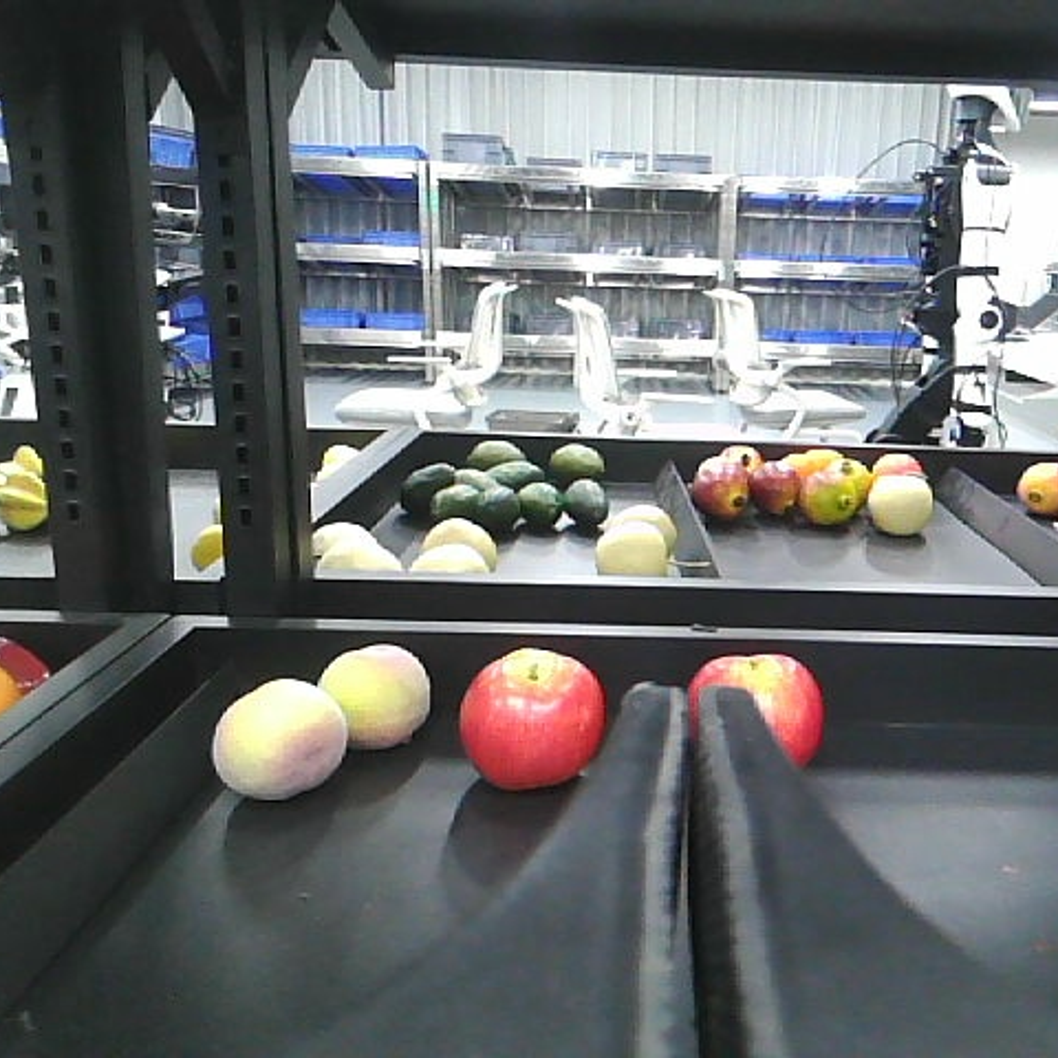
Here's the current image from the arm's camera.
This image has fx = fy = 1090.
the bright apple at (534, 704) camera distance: 28 inches
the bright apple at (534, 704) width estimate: 4 inches
